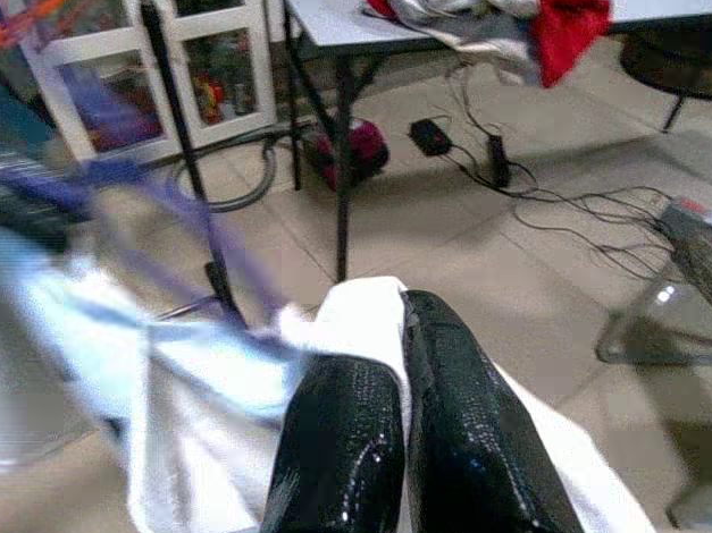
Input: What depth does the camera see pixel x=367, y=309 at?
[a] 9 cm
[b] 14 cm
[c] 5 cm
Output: a
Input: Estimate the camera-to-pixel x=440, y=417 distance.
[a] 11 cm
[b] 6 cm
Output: b
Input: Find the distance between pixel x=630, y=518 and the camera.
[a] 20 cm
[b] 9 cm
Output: b
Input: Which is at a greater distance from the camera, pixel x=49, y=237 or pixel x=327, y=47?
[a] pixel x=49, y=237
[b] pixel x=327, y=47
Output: b
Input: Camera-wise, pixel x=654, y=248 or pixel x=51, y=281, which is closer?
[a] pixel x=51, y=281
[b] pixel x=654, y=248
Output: a
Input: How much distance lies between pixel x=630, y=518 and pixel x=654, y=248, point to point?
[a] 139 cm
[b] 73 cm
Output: a
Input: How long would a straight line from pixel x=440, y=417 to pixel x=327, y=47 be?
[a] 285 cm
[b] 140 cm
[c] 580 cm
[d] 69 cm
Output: d
